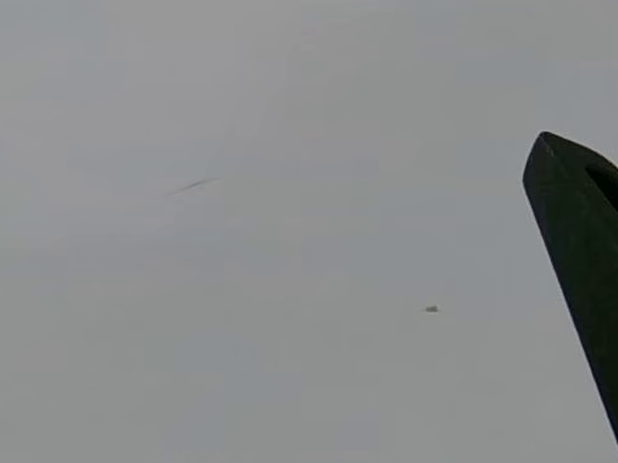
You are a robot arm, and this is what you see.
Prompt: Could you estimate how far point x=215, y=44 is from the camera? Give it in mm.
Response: Approximately 339 mm.

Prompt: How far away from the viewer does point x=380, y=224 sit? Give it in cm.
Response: The camera is 26.5 cm from point x=380, y=224.

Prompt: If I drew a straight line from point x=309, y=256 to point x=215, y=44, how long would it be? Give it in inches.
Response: Around 5.1 in.

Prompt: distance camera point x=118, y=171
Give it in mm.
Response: Around 272 mm.

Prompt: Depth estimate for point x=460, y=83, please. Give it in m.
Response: About 0.330 m from the camera.

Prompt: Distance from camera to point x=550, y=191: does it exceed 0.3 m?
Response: Nope

